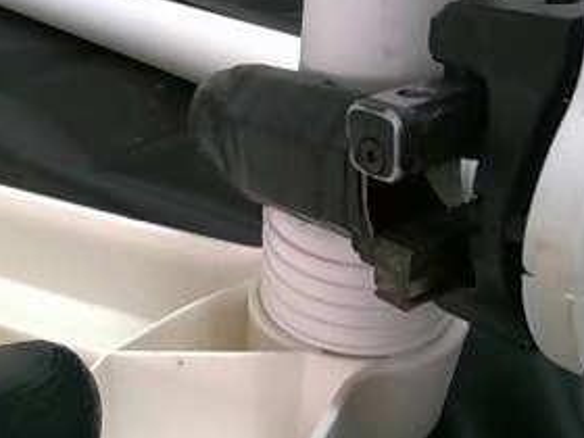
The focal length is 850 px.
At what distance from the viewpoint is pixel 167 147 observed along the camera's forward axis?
334 millimetres

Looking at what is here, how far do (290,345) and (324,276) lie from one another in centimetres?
2.1

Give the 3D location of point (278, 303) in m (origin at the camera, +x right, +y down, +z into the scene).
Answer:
(-0.003, 0.019, 0.183)

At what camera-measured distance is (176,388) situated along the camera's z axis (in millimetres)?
179

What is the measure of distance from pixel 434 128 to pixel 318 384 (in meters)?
0.07

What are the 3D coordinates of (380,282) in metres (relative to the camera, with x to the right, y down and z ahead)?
(0.015, 0.011, 0.143)

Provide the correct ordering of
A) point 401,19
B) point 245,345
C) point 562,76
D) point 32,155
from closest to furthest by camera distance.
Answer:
1. point 562,76
2. point 401,19
3. point 245,345
4. point 32,155

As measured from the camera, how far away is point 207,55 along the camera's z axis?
36.4 centimetres

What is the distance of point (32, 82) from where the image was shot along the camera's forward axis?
0.38 metres

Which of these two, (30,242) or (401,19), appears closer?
(401,19)

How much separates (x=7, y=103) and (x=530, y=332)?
0.933 feet

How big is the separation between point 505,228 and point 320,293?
0.06 metres

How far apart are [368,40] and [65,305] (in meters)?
0.12

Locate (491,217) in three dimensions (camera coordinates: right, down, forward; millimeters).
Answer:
(30, 0, 129)

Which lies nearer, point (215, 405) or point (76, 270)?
point (215, 405)

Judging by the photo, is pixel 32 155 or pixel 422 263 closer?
pixel 422 263

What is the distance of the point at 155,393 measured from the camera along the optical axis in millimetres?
179

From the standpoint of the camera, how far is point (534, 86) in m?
0.12

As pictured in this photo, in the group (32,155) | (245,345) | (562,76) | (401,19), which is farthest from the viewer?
(32,155)

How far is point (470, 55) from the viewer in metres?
0.13

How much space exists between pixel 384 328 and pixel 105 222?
8.7 cm

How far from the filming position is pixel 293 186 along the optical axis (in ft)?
0.51

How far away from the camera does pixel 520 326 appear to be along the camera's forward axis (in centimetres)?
13.1
